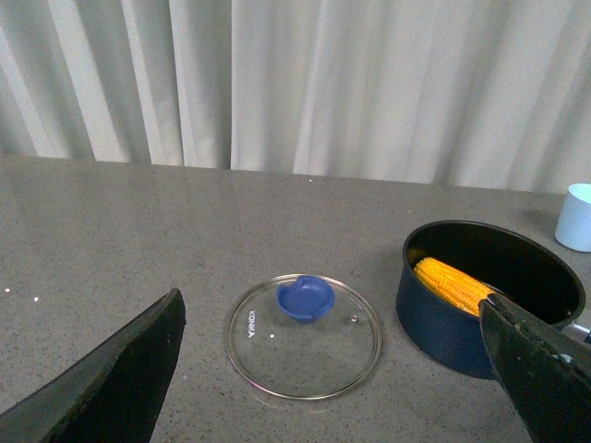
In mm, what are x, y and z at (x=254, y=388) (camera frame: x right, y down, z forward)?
(-38, 151, 343)

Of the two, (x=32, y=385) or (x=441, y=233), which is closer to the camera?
(x=32, y=385)

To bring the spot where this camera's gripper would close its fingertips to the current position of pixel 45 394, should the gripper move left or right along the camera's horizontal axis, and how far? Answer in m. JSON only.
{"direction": "left", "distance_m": 0.052}

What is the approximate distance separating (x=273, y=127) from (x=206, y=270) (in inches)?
13.73

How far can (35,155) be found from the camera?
32.54 inches

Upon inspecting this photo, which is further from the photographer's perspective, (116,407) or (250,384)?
(250,384)

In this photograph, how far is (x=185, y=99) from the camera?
671 millimetres

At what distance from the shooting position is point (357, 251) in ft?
1.743

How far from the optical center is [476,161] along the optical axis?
2.272ft

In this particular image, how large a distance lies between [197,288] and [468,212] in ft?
1.533

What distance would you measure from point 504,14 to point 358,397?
0.602 metres

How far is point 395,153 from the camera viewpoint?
2.311 feet

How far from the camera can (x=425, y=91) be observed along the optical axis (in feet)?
2.096

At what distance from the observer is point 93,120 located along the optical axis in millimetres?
742

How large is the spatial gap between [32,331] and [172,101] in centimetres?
47.4

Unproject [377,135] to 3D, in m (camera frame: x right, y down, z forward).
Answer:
(0.156, -0.173, 0.693)

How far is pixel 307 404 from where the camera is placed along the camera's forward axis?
33.1 centimetres

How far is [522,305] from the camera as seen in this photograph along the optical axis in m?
0.425

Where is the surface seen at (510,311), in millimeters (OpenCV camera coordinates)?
(52, 20, 88)

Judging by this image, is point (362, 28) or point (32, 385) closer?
point (32, 385)

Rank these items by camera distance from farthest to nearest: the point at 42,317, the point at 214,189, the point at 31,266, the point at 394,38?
the point at 214,189, the point at 394,38, the point at 31,266, the point at 42,317

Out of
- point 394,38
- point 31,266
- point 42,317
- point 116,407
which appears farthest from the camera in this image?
point 394,38

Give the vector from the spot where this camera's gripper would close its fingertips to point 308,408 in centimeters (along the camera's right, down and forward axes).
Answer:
(0.4, 14.1, 22.6)

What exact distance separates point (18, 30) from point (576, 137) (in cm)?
102.5

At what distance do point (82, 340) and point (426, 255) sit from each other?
402 millimetres

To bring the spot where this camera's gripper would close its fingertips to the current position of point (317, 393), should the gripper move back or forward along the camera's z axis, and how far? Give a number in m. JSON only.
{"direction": "forward", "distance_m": 0.238}

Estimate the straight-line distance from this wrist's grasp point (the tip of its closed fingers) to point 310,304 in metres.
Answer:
0.281
